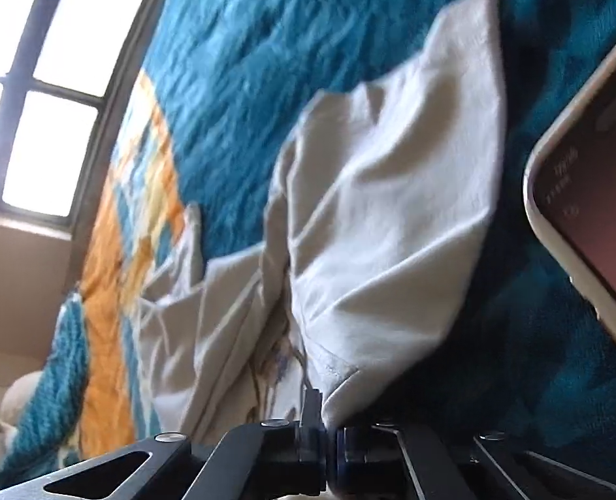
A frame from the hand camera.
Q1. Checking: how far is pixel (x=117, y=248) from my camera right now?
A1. about 1.096 m

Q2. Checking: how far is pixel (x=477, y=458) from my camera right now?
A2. about 0.078 m

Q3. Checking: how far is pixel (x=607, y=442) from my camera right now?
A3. about 0.093 m

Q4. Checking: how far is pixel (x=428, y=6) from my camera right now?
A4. about 0.217 m

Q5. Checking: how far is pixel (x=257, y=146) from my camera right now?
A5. about 0.402 m

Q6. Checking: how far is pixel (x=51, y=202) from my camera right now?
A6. about 2.229 m

